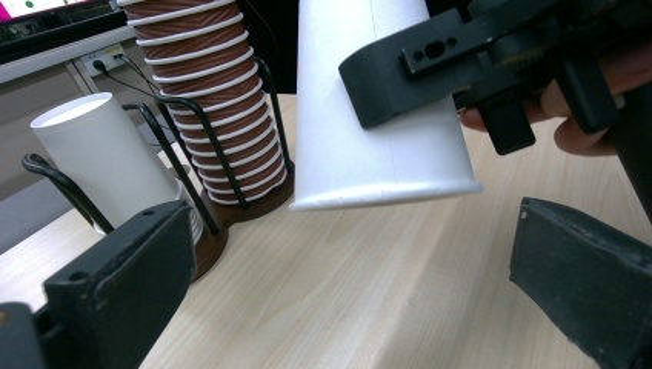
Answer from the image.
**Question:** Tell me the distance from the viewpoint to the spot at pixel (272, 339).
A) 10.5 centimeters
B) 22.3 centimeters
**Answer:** B

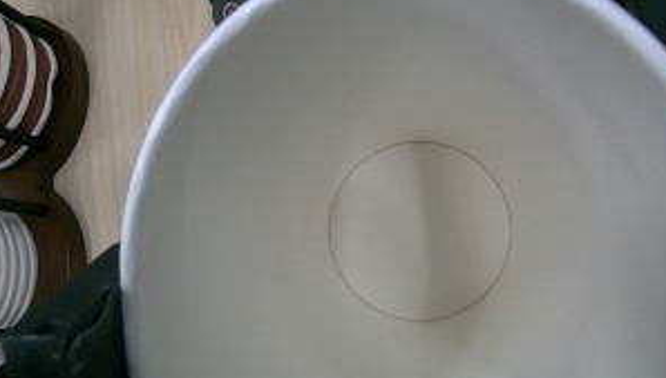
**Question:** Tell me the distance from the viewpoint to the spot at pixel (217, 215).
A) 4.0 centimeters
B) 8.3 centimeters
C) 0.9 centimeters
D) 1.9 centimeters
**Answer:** B

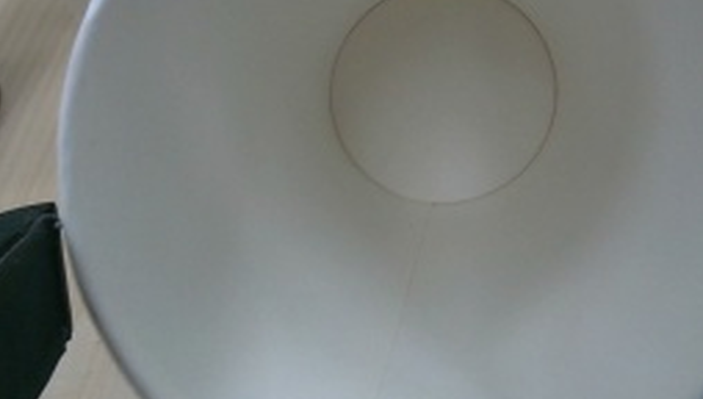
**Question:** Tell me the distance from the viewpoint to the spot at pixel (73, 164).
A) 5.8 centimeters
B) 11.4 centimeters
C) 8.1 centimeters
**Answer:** C

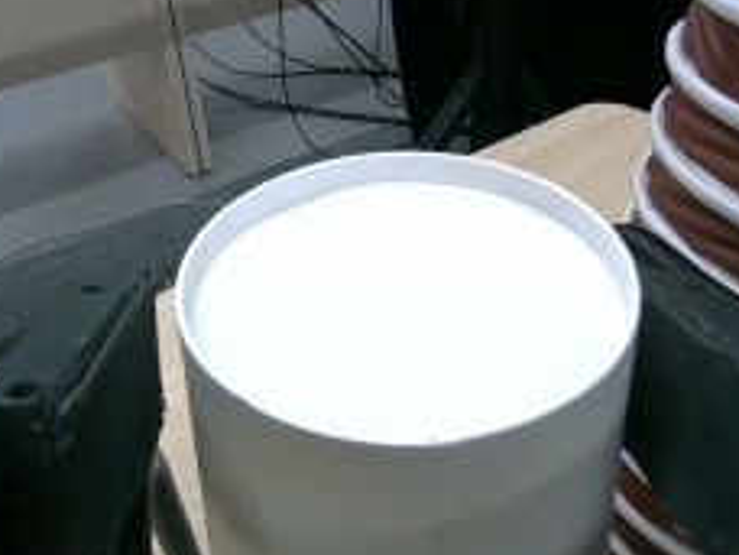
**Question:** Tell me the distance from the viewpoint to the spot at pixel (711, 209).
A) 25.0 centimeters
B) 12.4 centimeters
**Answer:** B

